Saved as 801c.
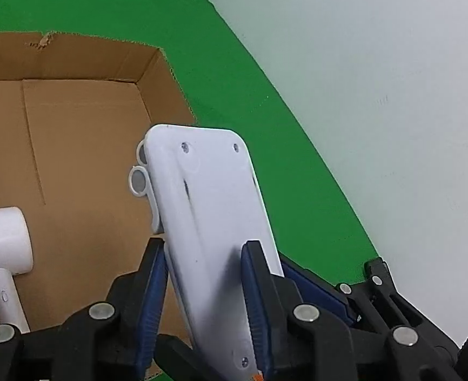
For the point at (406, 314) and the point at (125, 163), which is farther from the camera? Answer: the point at (125, 163)
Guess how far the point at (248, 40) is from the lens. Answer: 31 inches
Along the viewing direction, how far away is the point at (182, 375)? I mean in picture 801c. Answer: 4 inches
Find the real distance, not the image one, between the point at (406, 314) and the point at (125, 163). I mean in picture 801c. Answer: 13 inches
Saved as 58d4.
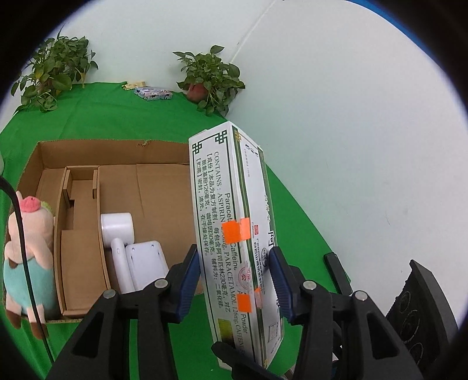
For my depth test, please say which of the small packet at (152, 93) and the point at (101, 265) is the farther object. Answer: the small packet at (152, 93)
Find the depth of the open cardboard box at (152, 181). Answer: 15 inches
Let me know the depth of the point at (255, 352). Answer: 4 inches
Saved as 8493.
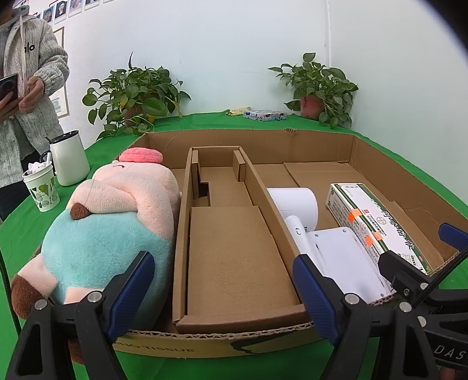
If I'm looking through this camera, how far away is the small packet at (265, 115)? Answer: 35 inches
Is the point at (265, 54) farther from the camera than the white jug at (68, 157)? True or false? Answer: true
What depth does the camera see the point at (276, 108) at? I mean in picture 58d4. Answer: 29 inches
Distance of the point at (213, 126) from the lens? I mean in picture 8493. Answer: 30 inches
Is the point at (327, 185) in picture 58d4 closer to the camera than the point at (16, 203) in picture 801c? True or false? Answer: false
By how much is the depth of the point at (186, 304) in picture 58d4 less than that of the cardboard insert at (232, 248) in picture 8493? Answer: 3 inches
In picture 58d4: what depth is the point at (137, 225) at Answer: 12 inches
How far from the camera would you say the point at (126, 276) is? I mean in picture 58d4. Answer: 8 inches
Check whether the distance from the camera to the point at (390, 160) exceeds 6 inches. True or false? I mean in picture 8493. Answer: true
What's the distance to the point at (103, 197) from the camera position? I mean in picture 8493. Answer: 5 inches
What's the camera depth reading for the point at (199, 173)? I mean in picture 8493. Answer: 11 inches
